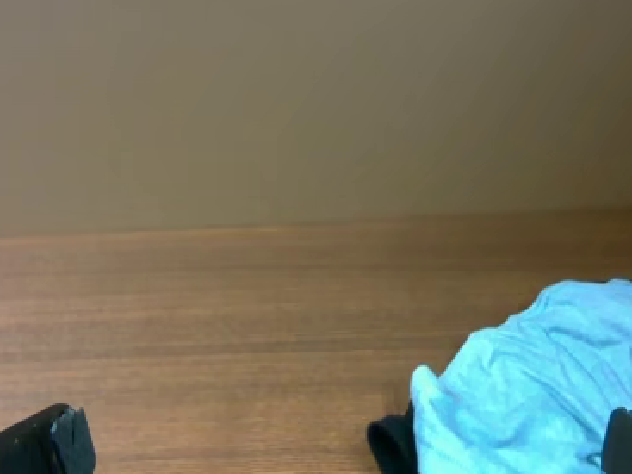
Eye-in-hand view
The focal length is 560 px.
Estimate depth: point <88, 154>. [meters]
I'd estimate 0.595m.
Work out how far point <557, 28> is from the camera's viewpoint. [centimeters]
It's 54.3cm away.
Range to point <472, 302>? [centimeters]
It's roughly 47.5cm from the lens.
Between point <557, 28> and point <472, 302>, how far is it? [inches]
11.6in
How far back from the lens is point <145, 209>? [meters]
Maybe 0.626m.
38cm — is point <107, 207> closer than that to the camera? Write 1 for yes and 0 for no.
0
